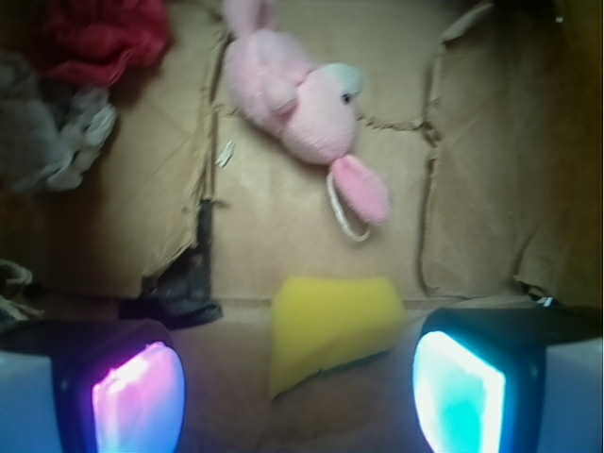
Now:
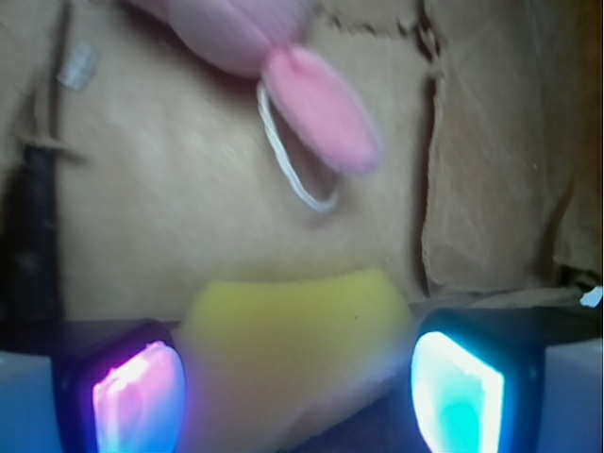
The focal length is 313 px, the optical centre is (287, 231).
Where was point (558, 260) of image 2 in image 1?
[517, 277]
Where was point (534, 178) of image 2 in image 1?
[509, 220]
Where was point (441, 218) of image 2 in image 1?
[436, 246]
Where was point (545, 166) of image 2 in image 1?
[518, 212]
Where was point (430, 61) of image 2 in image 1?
[433, 146]
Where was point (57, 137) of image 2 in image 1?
[214, 193]
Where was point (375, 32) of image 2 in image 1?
[396, 128]
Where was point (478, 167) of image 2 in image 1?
[464, 214]
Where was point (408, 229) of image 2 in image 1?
[415, 252]
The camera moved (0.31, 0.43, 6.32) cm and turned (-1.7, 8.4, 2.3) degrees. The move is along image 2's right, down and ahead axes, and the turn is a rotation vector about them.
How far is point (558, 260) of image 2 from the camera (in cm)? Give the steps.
Same point in image 1: (517, 277)
Lens distortion: too large to triangulate
Depth by eye ~ 9.2 cm
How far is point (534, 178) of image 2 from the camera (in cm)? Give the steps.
Same point in image 1: (509, 220)
Lens distortion: too large to triangulate
Depth by eye ~ 10.1 cm
